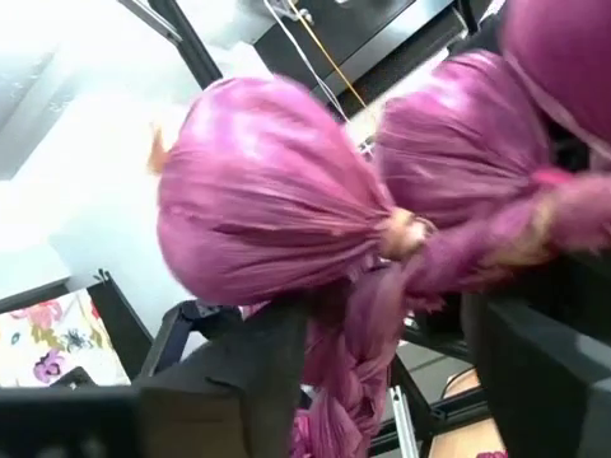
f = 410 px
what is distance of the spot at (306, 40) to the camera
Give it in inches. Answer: 148.1 in from the camera.
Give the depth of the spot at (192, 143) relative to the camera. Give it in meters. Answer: Roughly 0.111 m from the viewpoint.
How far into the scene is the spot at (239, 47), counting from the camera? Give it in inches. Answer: Around 156.4 in.
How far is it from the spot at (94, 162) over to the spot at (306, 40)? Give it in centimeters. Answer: About 205.6 cm.
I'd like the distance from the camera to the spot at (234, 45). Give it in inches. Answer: Maybe 154.4 in.
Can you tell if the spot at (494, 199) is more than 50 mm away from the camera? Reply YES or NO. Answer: YES
